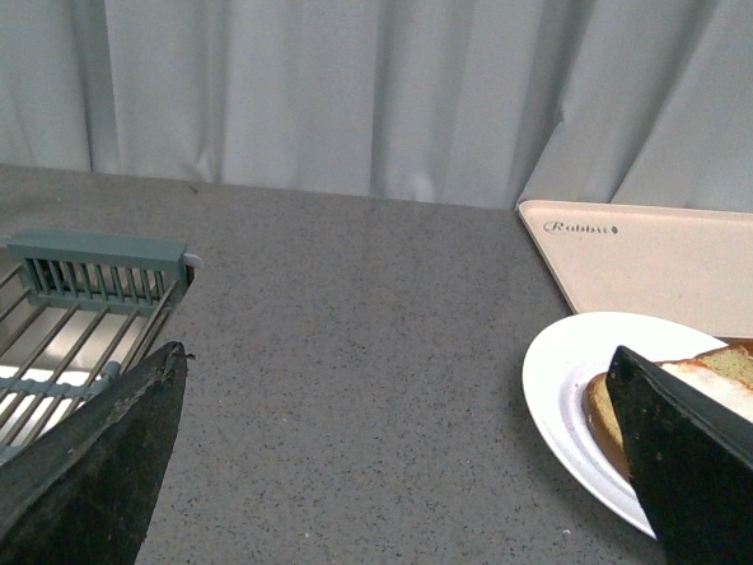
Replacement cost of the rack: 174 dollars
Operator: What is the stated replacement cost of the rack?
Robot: 174 dollars
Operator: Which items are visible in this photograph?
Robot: A white plate with a slice of bread or cake, a pale board marked "Rabbit", a grey-green rack with metal bars, and two dark gripper fingers are visible.
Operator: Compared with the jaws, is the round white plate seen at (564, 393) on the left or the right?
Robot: Right
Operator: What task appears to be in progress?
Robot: Possibly tabletop handling of food or kitchenware
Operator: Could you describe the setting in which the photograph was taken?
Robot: The scene is a dark grey speckled tabletop in front of a pale grey curtain.
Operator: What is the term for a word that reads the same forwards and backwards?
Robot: Such a word is called a palindrome.
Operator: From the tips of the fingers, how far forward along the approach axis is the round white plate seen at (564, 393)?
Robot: 218 millimetres
